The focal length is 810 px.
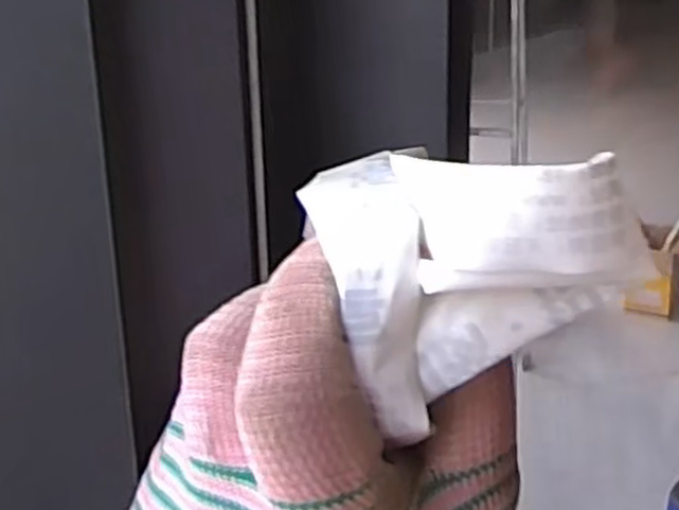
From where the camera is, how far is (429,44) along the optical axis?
25.8cm

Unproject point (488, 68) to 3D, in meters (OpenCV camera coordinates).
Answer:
(0.410, -0.516, 2.159)

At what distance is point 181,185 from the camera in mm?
246

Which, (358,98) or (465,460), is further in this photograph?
(358,98)

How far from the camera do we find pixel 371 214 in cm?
19.6

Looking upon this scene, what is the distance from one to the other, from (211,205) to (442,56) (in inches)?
3.40

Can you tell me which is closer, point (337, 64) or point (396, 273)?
point (396, 273)

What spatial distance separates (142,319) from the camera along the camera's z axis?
24.5cm

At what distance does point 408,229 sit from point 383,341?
0.026 metres

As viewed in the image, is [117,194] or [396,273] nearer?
[396,273]

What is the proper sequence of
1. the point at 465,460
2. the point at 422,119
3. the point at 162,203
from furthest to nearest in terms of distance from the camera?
the point at 422,119 > the point at 162,203 > the point at 465,460

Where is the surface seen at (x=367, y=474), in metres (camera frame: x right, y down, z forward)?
(0.007, 0.048, 0.190)

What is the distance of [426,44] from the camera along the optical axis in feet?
0.846

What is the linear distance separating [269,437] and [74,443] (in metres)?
0.132

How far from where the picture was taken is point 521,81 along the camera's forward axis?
7.601 feet

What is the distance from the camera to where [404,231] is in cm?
18.9

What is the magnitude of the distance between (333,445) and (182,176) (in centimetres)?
9.9

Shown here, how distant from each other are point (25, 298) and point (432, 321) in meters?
0.134

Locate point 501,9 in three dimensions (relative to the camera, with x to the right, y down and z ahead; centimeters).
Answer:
(43.9, -67.2, 210.9)

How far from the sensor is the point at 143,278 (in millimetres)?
241

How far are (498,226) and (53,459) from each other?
185 millimetres

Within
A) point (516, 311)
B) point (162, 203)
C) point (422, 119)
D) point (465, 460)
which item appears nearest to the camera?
point (516, 311)

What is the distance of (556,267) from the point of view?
166 mm
